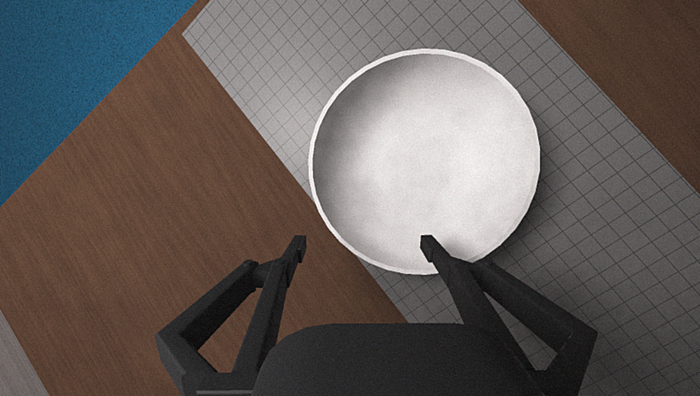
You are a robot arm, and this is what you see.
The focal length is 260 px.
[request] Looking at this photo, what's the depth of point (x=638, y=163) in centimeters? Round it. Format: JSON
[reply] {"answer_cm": 19}
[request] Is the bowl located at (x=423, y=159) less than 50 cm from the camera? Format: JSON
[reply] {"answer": true}
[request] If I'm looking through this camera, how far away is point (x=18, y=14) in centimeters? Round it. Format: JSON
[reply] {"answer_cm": 111}
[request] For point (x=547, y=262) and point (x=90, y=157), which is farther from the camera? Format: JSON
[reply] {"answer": "point (x=90, y=157)"}
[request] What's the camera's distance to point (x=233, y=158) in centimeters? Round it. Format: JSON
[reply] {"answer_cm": 25}
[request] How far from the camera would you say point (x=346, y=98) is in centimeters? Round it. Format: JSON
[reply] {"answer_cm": 19}
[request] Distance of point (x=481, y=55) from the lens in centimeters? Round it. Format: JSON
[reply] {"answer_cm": 20}
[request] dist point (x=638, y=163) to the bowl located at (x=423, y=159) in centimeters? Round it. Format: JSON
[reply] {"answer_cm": 15}
